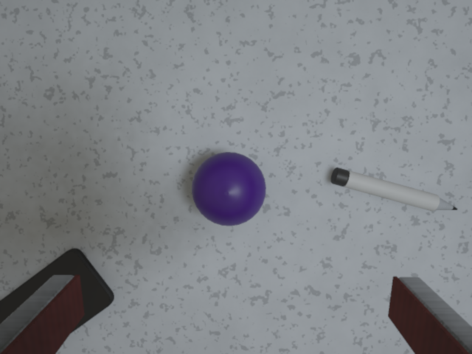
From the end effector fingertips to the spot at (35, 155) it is 302 mm.
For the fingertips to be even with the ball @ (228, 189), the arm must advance 145 mm.
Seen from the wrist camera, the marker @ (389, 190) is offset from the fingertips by 144 mm to the right.
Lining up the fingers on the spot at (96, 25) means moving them 139 mm to the left and 140 mm up.
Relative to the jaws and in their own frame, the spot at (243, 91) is 6 mm to the right, 77 mm up and 224 mm forward.
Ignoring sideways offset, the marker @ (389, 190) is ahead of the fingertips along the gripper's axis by 189 mm.
